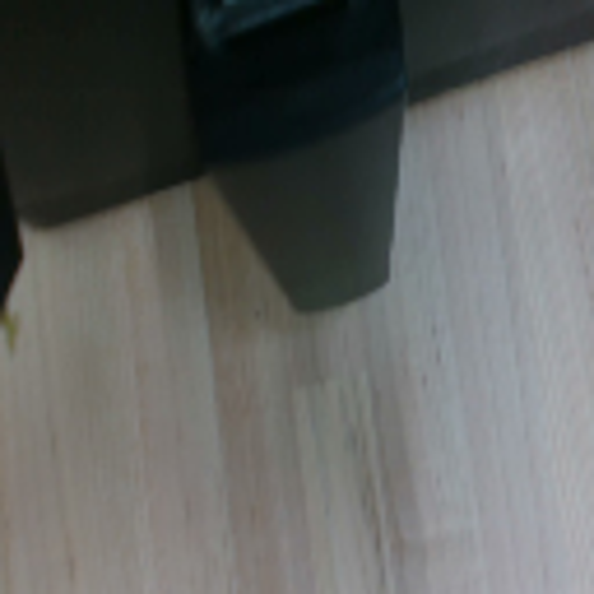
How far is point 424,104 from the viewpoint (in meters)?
0.249

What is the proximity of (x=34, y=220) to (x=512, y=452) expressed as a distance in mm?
218

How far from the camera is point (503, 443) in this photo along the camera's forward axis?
0.767 ft

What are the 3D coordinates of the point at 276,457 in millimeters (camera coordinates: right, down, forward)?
(-9, 53, 249)

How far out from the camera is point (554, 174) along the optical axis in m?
0.238

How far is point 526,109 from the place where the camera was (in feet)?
0.794

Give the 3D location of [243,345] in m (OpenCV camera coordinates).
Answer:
(-0.024, 0.017, 0.255)

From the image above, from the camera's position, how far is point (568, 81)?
240 millimetres

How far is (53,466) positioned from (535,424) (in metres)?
0.212

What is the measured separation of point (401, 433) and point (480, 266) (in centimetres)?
6.2

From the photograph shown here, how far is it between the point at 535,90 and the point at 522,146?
1.9 centimetres

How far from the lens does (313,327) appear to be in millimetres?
250

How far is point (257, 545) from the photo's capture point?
0.813ft

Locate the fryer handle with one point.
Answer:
[313,187]

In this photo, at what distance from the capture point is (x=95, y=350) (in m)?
0.267
